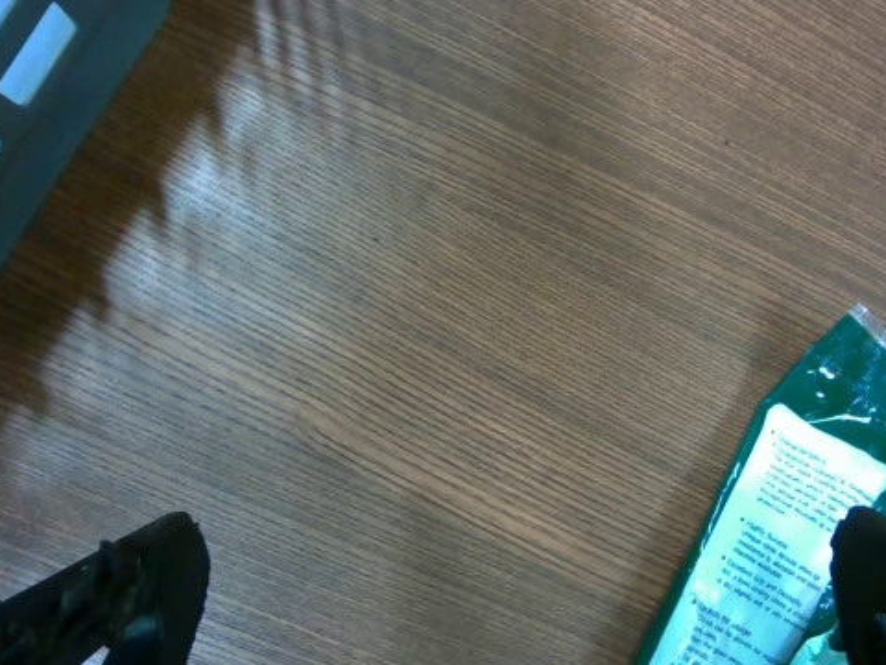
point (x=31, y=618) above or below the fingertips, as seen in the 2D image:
below
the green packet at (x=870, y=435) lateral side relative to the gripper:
right
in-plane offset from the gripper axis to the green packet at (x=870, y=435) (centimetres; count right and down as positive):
13.3, 6.1
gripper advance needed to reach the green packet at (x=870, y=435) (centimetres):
11.5
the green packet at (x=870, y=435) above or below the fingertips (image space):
above
